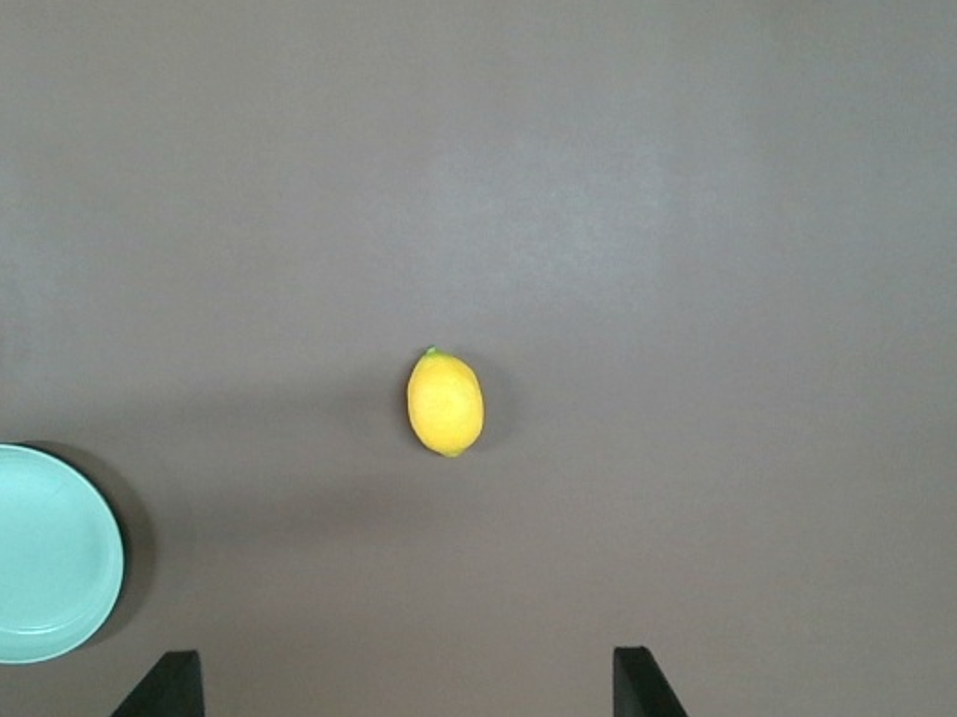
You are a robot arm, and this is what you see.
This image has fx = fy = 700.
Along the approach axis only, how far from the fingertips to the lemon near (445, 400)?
approximately 39.6cm
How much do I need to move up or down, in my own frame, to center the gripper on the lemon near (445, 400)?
1.7cm up
